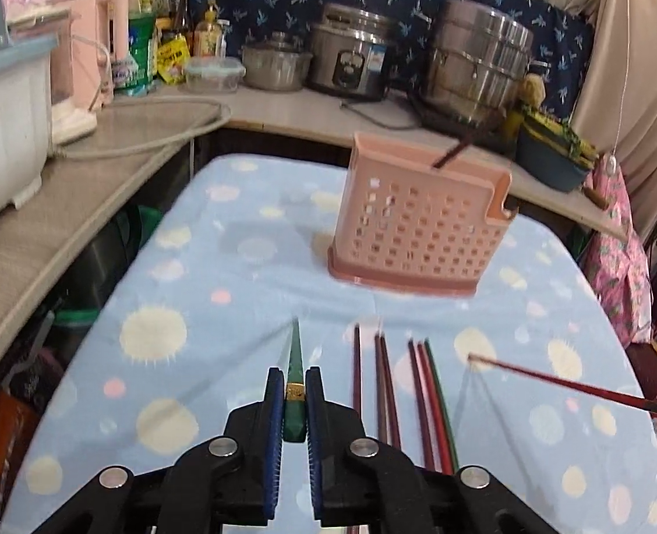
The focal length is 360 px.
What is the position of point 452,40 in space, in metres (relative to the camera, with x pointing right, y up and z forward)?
(0.318, 0.556, 0.717)

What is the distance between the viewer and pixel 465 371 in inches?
12.80

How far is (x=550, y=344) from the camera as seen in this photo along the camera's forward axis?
0.376 meters

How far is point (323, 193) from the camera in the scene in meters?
0.534

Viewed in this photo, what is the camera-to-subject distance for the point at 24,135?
0.239 m

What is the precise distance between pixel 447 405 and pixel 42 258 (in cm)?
38.4

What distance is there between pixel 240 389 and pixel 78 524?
23.3 centimetres

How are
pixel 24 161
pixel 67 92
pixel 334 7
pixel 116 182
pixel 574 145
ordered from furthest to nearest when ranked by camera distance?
pixel 334 7 → pixel 574 145 → pixel 67 92 → pixel 116 182 → pixel 24 161

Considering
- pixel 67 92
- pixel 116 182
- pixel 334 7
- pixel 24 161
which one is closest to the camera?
pixel 24 161

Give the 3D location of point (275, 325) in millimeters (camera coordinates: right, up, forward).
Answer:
(-48, -54, 324)

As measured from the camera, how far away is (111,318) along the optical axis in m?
0.287

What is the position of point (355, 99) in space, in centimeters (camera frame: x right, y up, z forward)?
(8.0, 45.5, 90.3)

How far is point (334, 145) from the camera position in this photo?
0.675 m

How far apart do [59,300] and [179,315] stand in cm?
29.1

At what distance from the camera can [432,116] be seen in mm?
821

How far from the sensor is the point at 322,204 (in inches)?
19.95

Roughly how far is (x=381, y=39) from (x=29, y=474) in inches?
41.52

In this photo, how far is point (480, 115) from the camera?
31.77 inches

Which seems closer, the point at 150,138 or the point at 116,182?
the point at 116,182

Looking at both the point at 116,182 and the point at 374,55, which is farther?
the point at 374,55

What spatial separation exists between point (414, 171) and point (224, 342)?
227 mm

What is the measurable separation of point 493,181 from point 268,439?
1.288ft

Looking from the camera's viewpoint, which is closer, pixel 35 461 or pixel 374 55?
pixel 35 461
